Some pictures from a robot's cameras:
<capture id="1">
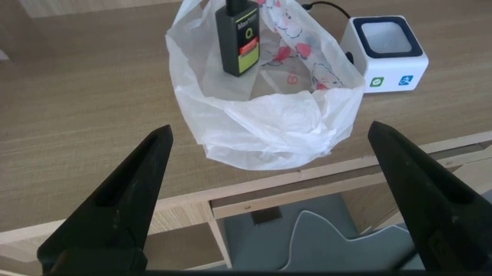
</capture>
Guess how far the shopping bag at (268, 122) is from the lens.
9.1 inches
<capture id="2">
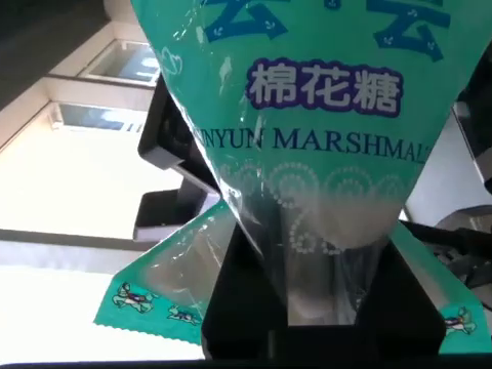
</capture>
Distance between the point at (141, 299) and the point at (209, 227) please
1.2 inches
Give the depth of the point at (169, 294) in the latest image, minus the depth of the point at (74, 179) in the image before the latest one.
-7.9 inches
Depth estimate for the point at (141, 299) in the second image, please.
4.0 inches
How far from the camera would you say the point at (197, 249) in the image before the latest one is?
30.4 inches
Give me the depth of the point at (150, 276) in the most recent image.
4.0 inches
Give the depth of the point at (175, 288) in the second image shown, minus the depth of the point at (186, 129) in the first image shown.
-9.6 inches
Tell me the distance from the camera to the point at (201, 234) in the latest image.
4.1 inches
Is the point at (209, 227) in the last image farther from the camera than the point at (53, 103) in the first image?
No
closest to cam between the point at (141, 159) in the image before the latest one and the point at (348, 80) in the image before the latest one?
The point at (141, 159) in the image before the latest one
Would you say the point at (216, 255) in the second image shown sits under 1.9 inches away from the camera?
No
